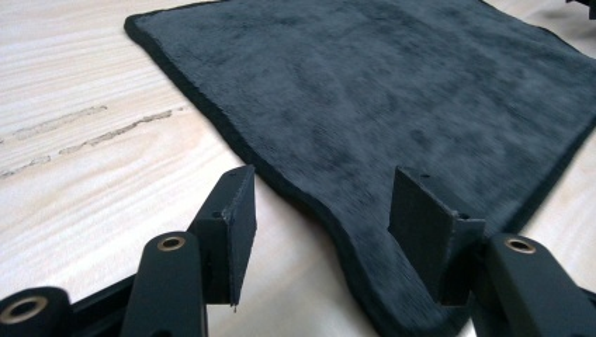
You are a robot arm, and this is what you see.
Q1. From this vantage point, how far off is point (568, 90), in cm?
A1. Point (568, 90) sits about 27.8cm away.

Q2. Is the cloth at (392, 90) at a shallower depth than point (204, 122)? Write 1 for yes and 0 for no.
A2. 0

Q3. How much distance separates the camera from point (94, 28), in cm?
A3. Maybe 23.2cm.

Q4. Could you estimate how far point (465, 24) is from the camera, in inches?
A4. Looks like 13.3in.

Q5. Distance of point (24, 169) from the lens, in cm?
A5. Somewhere near 15.0cm.

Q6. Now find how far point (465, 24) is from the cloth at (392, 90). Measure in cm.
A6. They're about 18.1cm apart.

